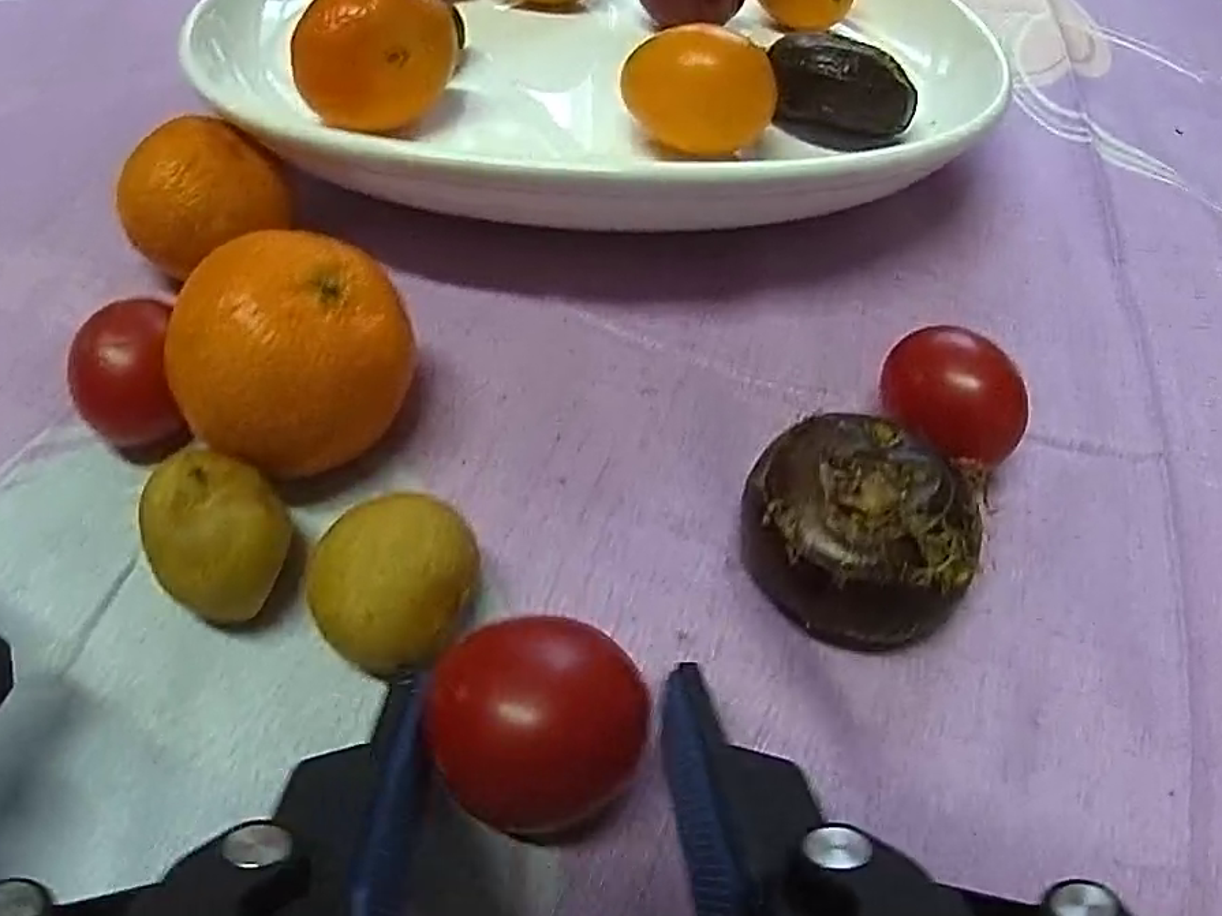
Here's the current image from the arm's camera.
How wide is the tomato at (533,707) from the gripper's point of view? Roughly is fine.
1 inch
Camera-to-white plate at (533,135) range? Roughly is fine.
8 inches
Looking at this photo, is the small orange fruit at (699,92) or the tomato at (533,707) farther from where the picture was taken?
The small orange fruit
